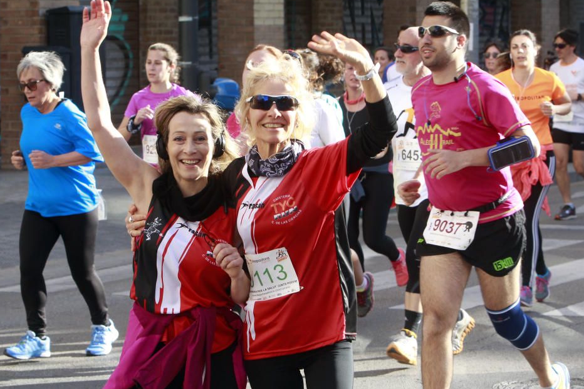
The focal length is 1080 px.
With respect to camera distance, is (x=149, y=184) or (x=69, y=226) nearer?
(x=149, y=184)

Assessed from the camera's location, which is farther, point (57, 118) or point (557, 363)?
point (57, 118)

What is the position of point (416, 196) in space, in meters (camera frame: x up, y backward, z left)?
(-0.01, -5.63, -0.65)

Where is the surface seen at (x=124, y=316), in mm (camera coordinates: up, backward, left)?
(-886, -7867, 1219)

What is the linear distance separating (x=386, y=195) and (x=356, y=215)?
0.87 ft

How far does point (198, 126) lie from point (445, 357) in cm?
170

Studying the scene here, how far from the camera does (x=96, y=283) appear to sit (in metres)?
6.80

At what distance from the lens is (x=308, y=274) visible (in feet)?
12.9

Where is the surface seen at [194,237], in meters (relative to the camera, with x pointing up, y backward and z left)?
(-0.16, -3.96, 0.36)

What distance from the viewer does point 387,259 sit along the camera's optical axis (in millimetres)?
10147

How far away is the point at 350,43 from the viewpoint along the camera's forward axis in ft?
12.8

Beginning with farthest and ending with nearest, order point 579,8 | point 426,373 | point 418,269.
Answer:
point 579,8, point 418,269, point 426,373

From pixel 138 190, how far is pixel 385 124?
1083mm

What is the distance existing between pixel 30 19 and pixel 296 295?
39.6ft

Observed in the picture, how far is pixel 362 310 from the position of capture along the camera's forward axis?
7647 millimetres

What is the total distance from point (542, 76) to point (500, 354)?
310cm

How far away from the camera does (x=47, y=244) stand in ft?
22.0

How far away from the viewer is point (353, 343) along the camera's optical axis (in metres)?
7.00

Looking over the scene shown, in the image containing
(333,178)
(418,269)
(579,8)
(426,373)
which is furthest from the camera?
(579,8)

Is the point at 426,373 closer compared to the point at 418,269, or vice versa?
the point at 426,373

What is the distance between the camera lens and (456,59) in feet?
17.5

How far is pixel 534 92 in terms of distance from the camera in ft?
29.1

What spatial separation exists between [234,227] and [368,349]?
3107 millimetres
